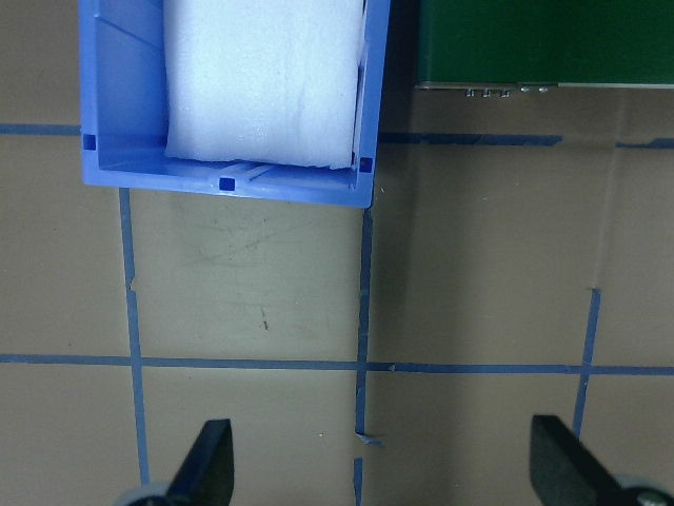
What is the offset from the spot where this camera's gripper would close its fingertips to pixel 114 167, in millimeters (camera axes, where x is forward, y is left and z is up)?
(191, 175, 121)

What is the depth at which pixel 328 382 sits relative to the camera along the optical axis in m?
0.53

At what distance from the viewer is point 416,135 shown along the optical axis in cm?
46.8

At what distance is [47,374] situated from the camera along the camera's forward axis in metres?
0.53

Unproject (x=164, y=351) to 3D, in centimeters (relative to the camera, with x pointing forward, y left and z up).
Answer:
(52.0, 18.6, -10.3)

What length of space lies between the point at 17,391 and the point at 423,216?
0.48 meters

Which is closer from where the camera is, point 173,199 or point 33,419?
point 173,199

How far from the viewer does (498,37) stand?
0.38m

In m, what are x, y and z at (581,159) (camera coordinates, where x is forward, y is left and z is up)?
(0.474, -0.235, 0.092)

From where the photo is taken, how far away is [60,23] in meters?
0.44

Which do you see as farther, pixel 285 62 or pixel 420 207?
pixel 420 207

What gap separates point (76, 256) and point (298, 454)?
0.32m

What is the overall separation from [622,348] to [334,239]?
329 mm

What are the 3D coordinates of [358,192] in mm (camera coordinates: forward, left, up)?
(339, -13, 43)

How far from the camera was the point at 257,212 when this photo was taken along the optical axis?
485mm

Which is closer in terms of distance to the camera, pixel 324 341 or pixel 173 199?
pixel 173 199

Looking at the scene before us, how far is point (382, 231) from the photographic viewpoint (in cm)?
49.0

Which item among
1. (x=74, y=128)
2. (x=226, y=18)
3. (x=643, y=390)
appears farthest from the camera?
(x=643, y=390)

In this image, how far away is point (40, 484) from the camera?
1.830ft

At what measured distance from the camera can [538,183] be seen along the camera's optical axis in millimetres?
479

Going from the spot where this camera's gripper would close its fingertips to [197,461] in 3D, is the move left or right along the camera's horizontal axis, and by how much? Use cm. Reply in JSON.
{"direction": "left", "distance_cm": 4.8}

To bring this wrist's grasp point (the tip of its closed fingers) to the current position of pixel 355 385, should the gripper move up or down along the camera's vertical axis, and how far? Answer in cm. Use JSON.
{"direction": "down", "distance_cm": 8.4}

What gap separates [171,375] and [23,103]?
305 mm

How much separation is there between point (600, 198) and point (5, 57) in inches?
22.96

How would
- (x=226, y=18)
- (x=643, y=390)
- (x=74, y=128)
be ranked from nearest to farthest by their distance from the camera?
1. (x=226, y=18)
2. (x=74, y=128)
3. (x=643, y=390)

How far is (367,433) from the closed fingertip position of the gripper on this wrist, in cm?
40.8

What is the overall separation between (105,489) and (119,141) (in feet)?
1.37
